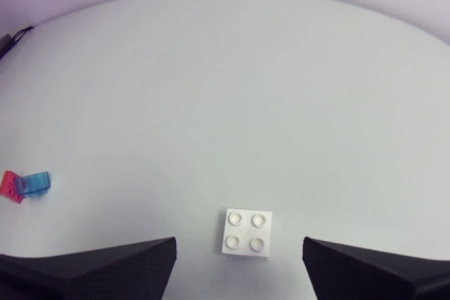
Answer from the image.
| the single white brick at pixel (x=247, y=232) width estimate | 3 cm |
